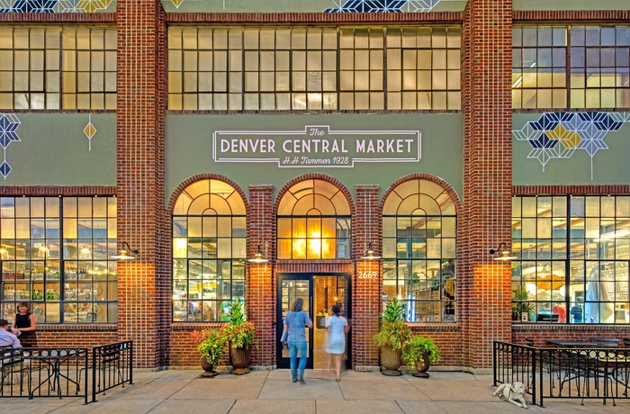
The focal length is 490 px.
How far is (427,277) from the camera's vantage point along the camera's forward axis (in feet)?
40.6

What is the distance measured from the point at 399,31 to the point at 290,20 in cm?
285

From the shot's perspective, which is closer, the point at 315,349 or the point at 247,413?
the point at 247,413

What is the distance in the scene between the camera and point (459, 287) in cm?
1221

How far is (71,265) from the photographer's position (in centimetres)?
1234

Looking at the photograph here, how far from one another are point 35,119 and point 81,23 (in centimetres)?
271

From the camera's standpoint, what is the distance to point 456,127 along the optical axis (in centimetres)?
1250

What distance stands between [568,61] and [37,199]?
1404 cm

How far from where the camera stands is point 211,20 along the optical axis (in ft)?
40.9

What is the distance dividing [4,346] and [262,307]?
220 inches

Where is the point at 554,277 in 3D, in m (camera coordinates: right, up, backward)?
(6.05, -1.78, -12.26)

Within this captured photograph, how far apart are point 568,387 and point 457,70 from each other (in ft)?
26.1

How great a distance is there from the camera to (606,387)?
9.16 metres

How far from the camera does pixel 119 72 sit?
12195mm

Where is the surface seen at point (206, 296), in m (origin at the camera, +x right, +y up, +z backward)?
(-2.77, -2.28, -12.38)

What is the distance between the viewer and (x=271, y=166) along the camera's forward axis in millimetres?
12414

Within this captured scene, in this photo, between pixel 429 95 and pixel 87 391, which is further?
pixel 429 95

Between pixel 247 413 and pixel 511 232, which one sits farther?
pixel 511 232

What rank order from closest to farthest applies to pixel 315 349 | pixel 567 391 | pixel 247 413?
pixel 247 413 → pixel 567 391 → pixel 315 349

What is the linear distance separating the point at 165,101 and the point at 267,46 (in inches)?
119

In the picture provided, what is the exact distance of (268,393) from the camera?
9.78 m

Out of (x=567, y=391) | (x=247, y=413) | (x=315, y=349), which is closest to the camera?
(x=247, y=413)

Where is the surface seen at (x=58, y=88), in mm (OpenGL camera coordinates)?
(-6620, 3060, -12555)
